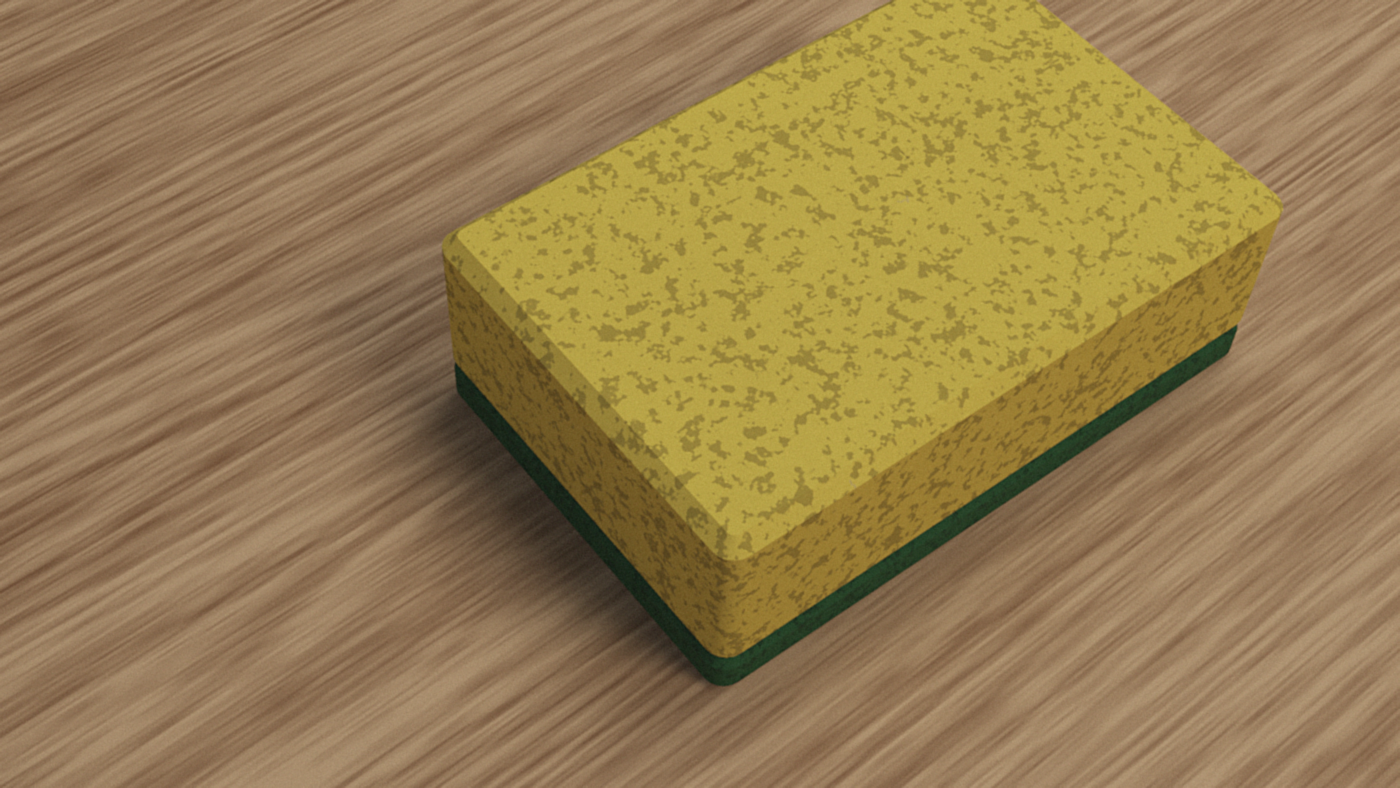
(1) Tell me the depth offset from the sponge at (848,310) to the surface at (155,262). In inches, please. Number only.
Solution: 1.7
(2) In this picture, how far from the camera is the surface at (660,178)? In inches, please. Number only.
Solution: 10.2
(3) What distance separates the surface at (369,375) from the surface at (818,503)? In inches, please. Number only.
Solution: 3.0
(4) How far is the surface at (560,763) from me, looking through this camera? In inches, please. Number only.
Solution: 9.6
